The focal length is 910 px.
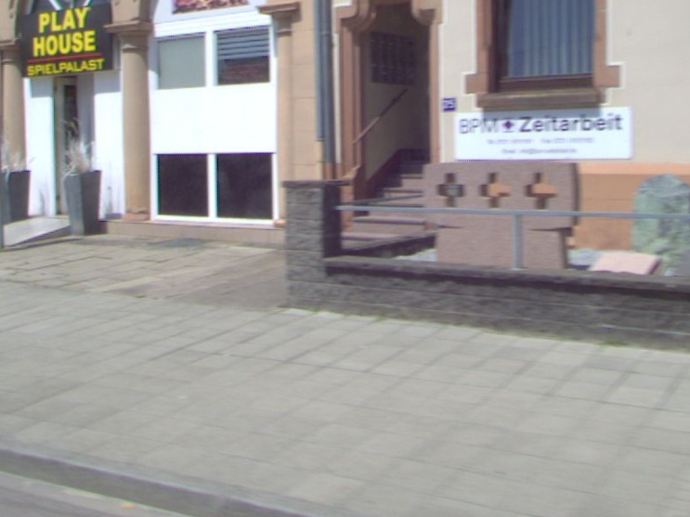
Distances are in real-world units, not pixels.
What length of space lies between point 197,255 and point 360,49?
10.2ft

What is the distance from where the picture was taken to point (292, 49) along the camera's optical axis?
1135 centimetres

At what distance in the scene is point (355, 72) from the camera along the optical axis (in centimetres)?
1095

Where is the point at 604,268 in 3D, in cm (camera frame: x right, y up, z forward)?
(199, -7, 702)

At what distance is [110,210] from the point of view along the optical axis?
45.5ft

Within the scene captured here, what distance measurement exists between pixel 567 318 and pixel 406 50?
6300 millimetres

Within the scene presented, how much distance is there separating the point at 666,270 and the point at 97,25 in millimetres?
9307

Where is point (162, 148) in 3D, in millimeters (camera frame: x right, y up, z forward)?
(-2616, 1521, 13098)

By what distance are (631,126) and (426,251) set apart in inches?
93.3

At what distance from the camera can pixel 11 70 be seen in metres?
14.7

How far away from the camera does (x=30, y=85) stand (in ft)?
48.3

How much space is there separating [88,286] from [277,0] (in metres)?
4.25

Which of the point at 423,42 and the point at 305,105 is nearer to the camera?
the point at 305,105

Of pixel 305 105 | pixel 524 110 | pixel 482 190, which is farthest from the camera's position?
pixel 305 105

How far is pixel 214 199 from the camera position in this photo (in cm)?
1259

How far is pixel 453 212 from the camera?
795 cm

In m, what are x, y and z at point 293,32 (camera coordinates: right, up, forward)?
(-0.64, 2.74, 11.28)

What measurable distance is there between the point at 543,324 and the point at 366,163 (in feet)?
16.5

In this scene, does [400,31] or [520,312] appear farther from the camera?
[400,31]

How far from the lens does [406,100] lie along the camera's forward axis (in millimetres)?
11984

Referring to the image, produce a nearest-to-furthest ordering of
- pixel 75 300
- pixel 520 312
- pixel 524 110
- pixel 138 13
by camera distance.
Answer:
pixel 520 312, pixel 75 300, pixel 524 110, pixel 138 13

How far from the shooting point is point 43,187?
14725 millimetres

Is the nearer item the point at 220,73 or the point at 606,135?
the point at 606,135
